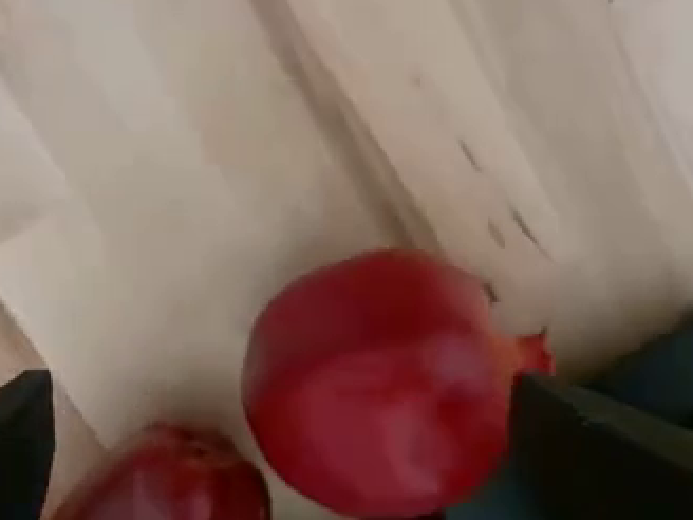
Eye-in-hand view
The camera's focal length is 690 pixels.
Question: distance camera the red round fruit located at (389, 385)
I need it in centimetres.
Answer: 17.5 centimetres

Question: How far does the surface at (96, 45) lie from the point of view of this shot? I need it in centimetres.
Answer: 21.8 centimetres

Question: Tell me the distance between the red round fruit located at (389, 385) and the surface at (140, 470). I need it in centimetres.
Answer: 8.5 centimetres

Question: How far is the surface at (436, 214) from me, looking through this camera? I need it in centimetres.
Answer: 24.2 centimetres

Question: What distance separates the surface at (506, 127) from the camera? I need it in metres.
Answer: 0.239 metres

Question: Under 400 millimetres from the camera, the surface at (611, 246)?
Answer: yes

